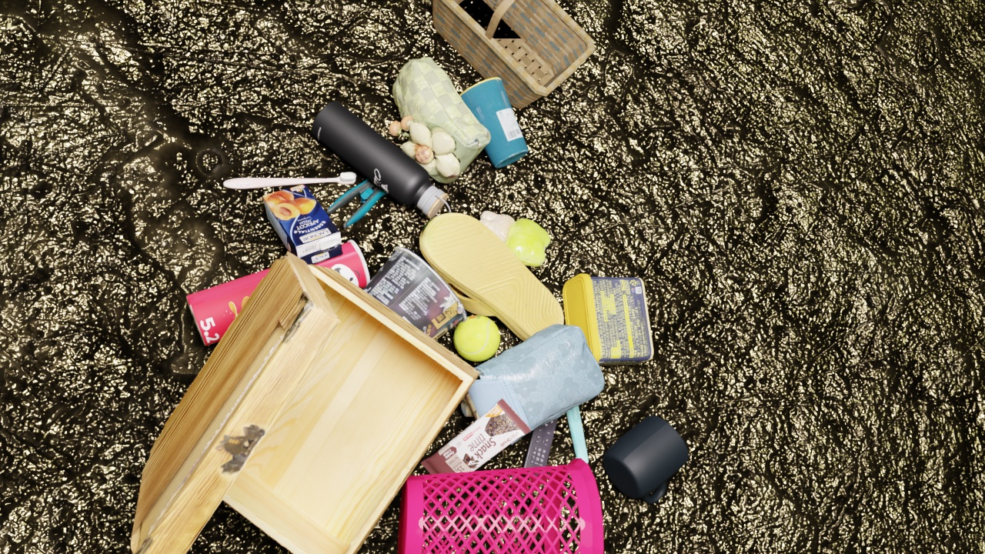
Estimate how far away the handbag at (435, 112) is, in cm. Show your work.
Edge pixels: (398, 74), (466, 167)
True span across the view ≈ 16.9 cm
Span in pixels = √((466 - 398)² + (167 - 74)²) = 115 px
Focal length ≈ 710 px
Distance = focal length × true span / span in pixels = 710 × 16.9 / 115 = 104.3 cm
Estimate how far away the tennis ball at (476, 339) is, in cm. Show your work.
Edge pixels: (452, 339), (500, 339)
True span across the view ≈ 6.7 cm
Span in pixels = 500 - 452 = 48 px
Distance = focal length × true span / span in pixels = 710 × 6.7 / 48 = 99.1 cm
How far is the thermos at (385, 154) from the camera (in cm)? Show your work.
Edge pixels: (317, 113), (442, 208)
True span across the view ≈ 22.2 cm
Span in pixels = √((442 - 317)² + (208 - 113)²) = 157 px
Distance = focal length × true span / span in pixels = 710 × 22.2 / 157 = 100.4 cm
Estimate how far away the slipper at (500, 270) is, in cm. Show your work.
Edge pixels: (431, 219), (537, 332)
True span across the view ≈ 22.4 cm
Span in pixels = √((537 - 431)² + (332 - 219)²) = 155 px
Distance = focal length × true span / span in pixels = 710 × 22.4 / 155 = 102.6 cm
